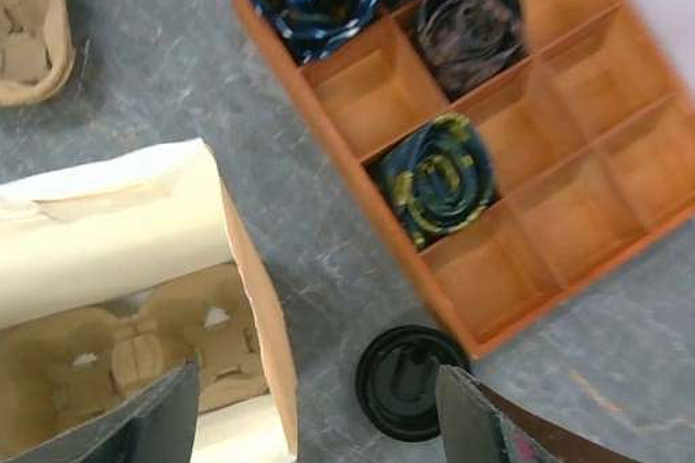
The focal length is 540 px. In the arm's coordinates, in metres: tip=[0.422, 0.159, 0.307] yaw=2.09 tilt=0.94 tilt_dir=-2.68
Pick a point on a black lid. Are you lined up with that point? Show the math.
Black lid: pixel (400, 362)
Spot straight below the gripper: (294, 362)
Error right in the image ≈ 0.084 m
Error up in the image ≈ -0.001 m
Image right, in the arm's axes = (cos(yaw), sin(yaw)) = (cos(2.09), sin(2.09)) = (-0.496, 0.868)
Image up, in the arm's axes = (-sin(yaw), cos(yaw)) = (-0.868, -0.496)
Move = error right × image right + error up × image up = 0.084 × (-0.496, 0.868) + (-0.001) × (-0.868, -0.496) = (-0.041, 0.073) m
New position = tip + move = (0.422, 0.159) + (-0.041, 0.073) = (0.381, 0.232) m
Distance to move = √((-0.041)² + 0.073²) = 0.084 m
Lined up (within 0.02 m)? 0.084 ≥ 0.02, so no
